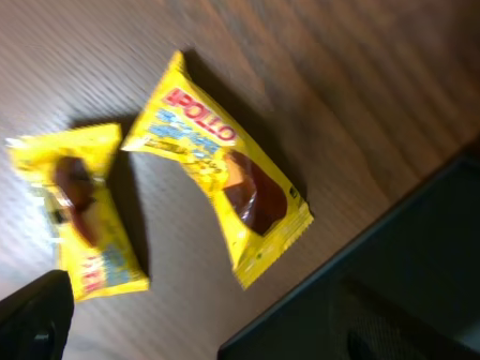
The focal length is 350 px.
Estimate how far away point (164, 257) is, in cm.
21.0
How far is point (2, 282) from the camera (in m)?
0.23
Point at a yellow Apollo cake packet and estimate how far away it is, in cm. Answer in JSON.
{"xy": [185, 130], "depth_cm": 16.3}
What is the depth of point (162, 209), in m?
0.20
